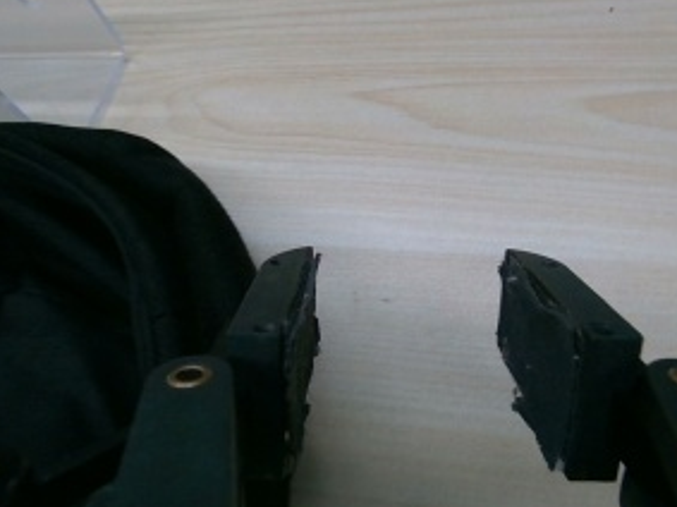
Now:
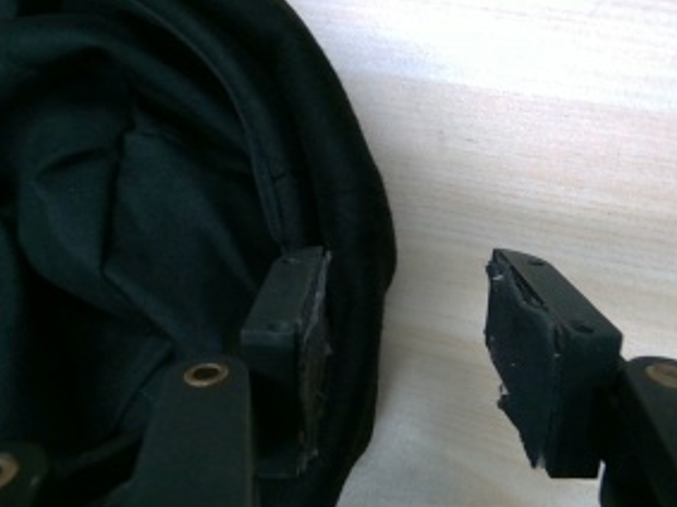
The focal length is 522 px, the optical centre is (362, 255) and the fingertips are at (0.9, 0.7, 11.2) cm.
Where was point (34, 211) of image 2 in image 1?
out of view
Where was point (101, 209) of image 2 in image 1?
out of view
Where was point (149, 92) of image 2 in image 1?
[42, 257]
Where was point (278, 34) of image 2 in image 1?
[177, 189]
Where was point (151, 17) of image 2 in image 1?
[53, 178]
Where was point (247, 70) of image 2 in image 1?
[138, 218]
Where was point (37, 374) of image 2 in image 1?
out of view
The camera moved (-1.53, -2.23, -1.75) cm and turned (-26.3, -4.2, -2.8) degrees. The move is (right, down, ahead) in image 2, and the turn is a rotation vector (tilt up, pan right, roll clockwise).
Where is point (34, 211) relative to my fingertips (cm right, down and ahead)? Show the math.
Match in image 1: out of view, so can't triangulate
Estimated depth ≈ 14.5 cm
Right of the camera = (x − centre x) × depth / focal length = (34 − 362) × 14.5 / 522 = -9.1 cm
Down from the camera = (y − centre y) × depth / focal length = (211 − 255) × 14.5 / 522 = -1.2 cm
Offset = (right, down, depth) − fingertips = (-9.1, -1.2, 14.5) − (0.9, 0.7, 11.2) = (-10.0, -1.9, 3.3) cm
Between the fingers? no
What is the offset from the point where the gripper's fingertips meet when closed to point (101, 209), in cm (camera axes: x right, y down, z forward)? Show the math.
Match in image 1: out of view, so can't triangulate
Estimated depth ≈ 14.2 cm
Right of the camera = (x − centre x) × depth / focal length = (101 − 362) × 14.2 / 522 = -7.1 cm
Down from the camera = (y − centre y) × depth / focal length = (209 − 255) × 14.2 / 522 = -1.3 cm
Offset = (right, down, depth) − fingertips = (-7.1, -1.3, 14.2) − (0.9, 0.7, 11.2) = (-8.0, -2.0, 3.0) cm
Between the fingers? no
